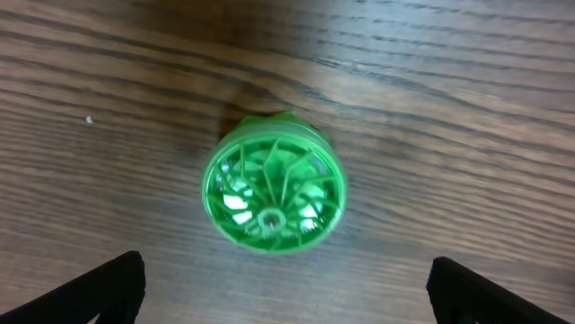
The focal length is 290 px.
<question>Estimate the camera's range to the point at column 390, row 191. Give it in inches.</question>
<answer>5.0</answer>
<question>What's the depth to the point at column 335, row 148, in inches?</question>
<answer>4.6</answer>
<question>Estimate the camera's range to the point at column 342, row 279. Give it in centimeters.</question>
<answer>14.7</answer>
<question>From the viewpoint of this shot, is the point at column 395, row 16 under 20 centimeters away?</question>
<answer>yes</answer>
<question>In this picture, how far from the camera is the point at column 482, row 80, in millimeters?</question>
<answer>106</answer>
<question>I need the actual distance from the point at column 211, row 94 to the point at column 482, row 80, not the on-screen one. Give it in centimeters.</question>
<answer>10.0</answer>
